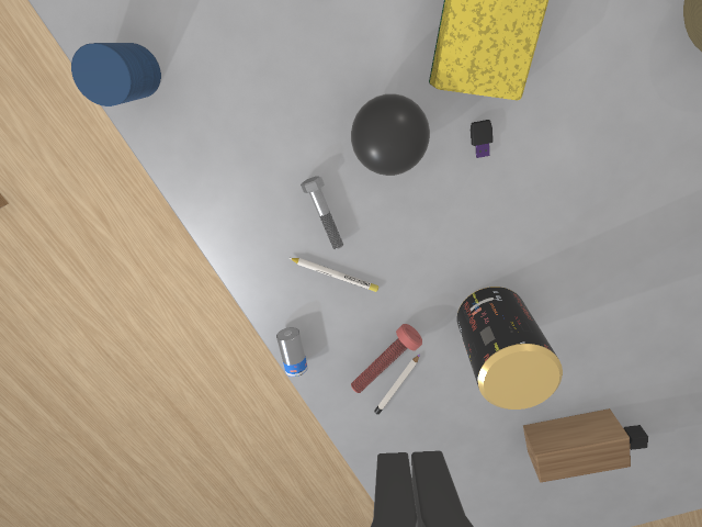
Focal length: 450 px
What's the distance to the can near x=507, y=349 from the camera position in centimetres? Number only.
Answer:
39.1
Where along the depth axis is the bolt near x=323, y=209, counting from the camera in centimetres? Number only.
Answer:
43.6
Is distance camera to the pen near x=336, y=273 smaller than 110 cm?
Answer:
Yep
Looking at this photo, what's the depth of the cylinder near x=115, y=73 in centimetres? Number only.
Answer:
34.5
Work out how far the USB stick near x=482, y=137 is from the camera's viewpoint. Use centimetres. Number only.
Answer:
40.9
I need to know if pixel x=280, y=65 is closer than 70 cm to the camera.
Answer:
Yep
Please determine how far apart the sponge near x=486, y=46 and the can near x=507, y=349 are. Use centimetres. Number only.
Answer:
24.6
